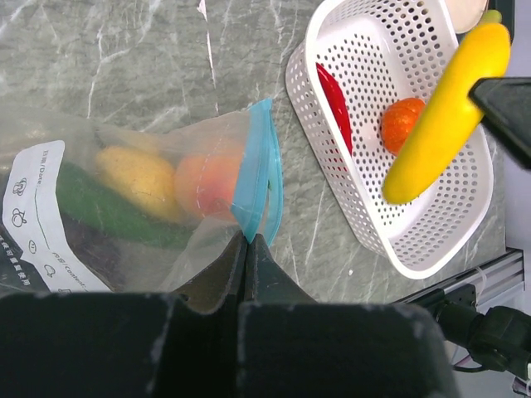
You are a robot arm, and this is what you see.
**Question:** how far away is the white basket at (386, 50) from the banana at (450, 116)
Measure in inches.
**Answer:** approximately 11.9 inches

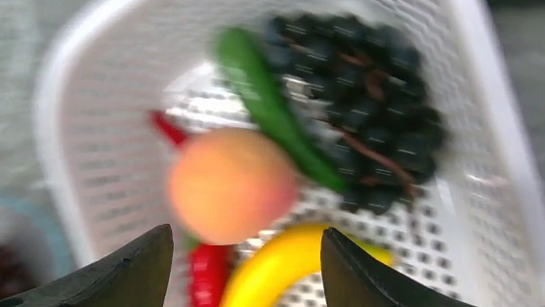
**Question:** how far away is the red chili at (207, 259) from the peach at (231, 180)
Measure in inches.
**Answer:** approximately 3.5 inches

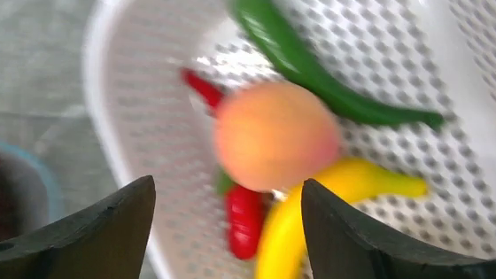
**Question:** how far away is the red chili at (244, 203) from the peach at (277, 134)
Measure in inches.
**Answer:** approximately 3.2 inches

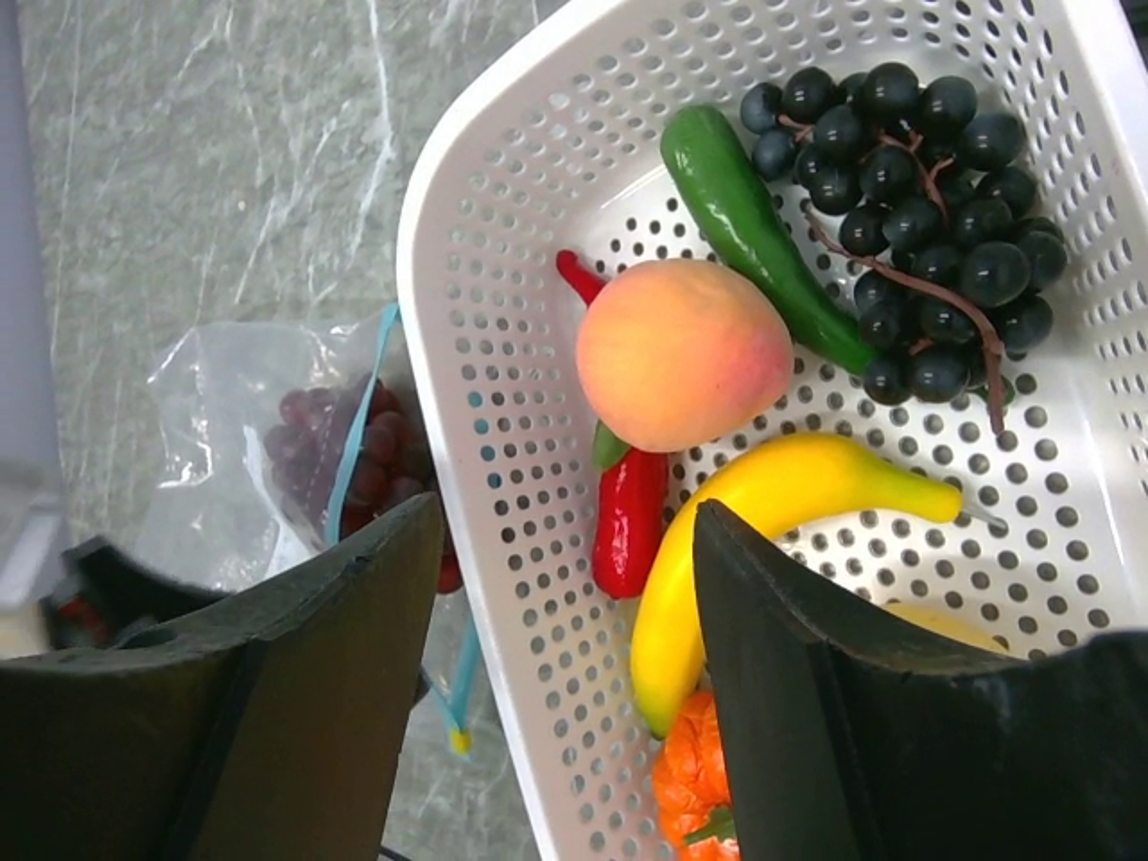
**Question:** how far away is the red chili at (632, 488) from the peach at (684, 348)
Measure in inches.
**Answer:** approximately 3.3 inches

